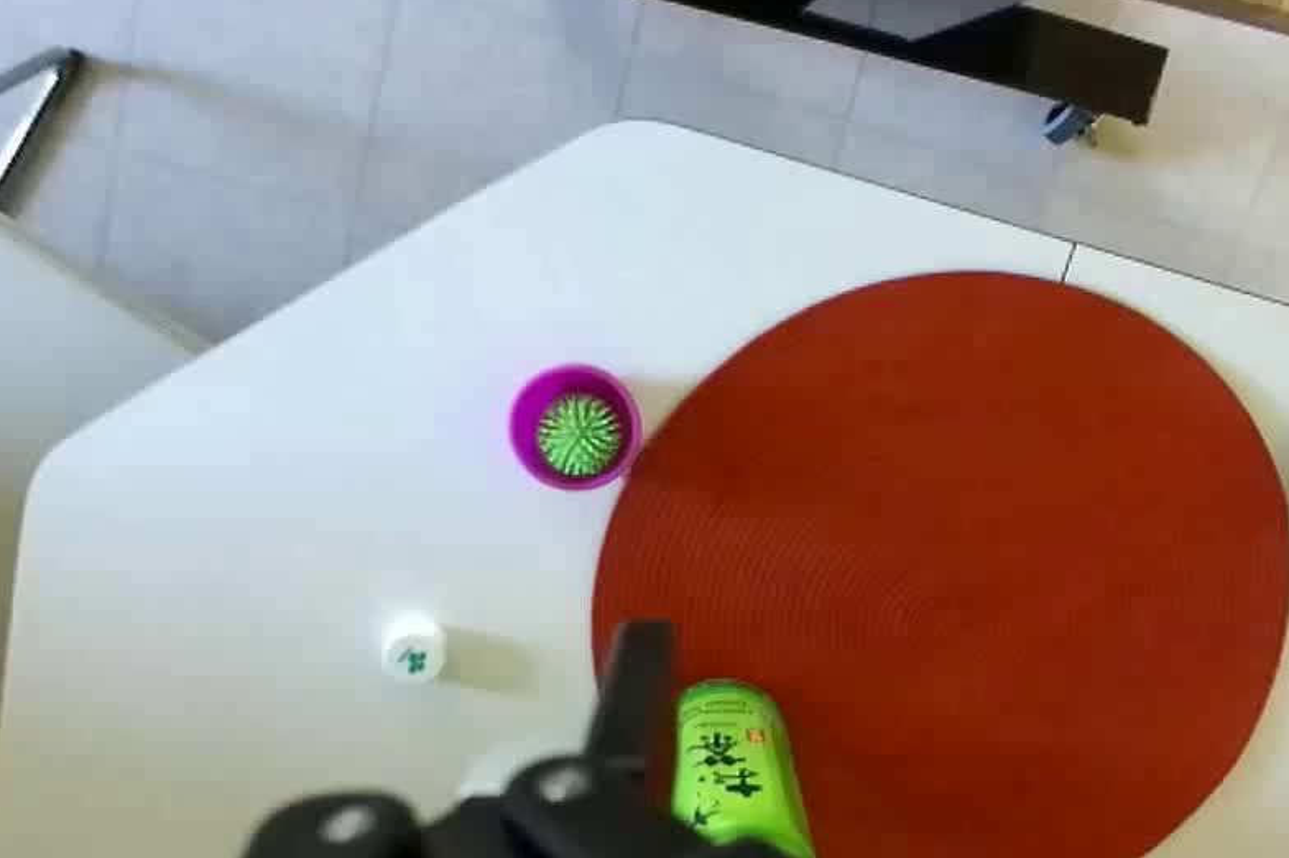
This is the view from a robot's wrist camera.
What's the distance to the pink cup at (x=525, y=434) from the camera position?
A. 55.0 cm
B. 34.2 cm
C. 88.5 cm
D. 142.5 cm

A

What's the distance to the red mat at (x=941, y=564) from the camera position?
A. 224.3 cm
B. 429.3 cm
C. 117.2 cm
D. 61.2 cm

D

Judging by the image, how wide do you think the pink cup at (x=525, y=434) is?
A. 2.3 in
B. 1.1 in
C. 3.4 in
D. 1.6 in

A

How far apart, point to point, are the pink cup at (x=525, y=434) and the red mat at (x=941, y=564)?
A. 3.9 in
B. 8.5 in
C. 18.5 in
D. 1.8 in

B

